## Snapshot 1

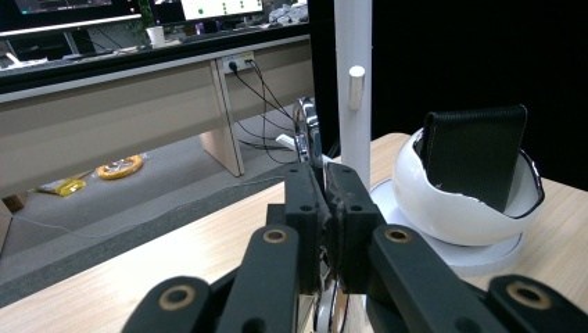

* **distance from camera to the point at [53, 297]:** 0.32 m
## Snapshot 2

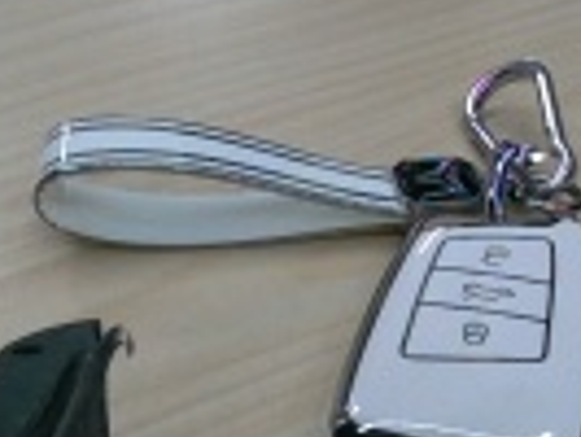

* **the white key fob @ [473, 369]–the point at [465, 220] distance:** 0.05 m
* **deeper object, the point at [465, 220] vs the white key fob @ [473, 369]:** the point at [465, 220]
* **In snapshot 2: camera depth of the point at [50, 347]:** 0.09 m
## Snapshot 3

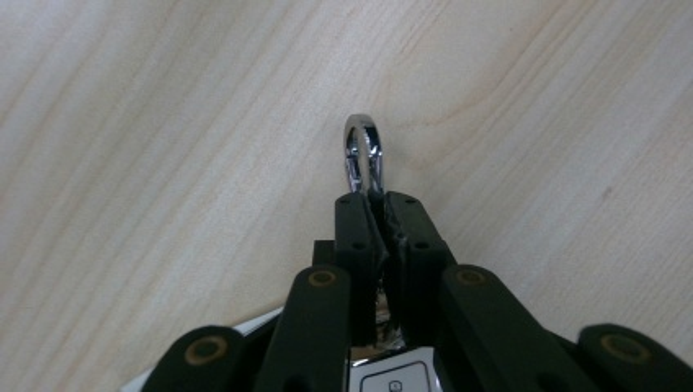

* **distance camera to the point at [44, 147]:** 0.12 m
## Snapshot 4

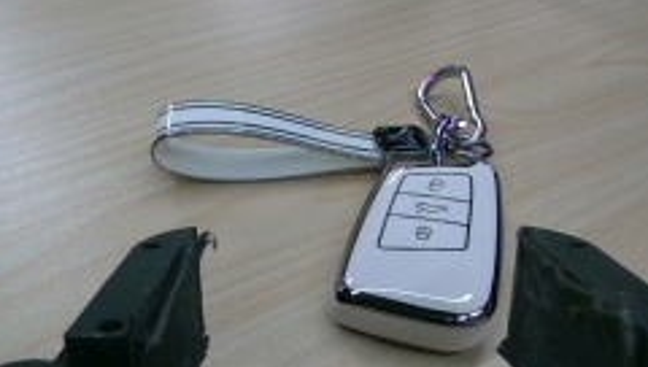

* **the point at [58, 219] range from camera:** 0.17 m
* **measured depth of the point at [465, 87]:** 0.23 m
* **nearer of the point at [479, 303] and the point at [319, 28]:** the point at [479, 303]
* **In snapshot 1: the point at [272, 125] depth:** 2.42 m
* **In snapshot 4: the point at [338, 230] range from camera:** 0.18 m
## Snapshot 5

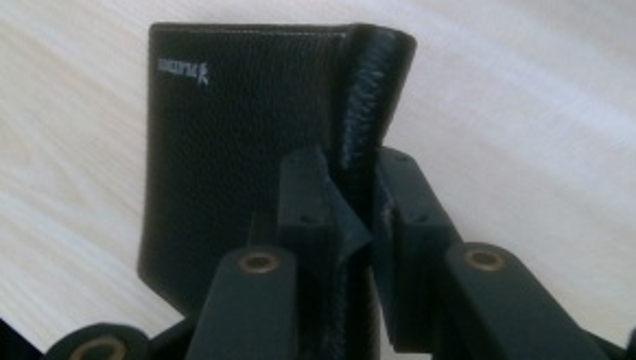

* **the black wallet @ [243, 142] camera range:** 0.14 m
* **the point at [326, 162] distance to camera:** 0.10 m
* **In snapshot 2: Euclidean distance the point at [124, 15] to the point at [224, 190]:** 0.09 m
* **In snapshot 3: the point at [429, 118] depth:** 0.12 m
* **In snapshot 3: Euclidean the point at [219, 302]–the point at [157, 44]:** 0.09 m
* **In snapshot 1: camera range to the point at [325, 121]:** 1.55 m
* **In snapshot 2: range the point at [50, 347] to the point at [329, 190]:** 0.11 m
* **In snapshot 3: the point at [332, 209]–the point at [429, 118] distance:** 0.04 m
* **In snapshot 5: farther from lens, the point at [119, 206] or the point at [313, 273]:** the point at [119, 206]
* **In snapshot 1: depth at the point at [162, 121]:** 1.46 m
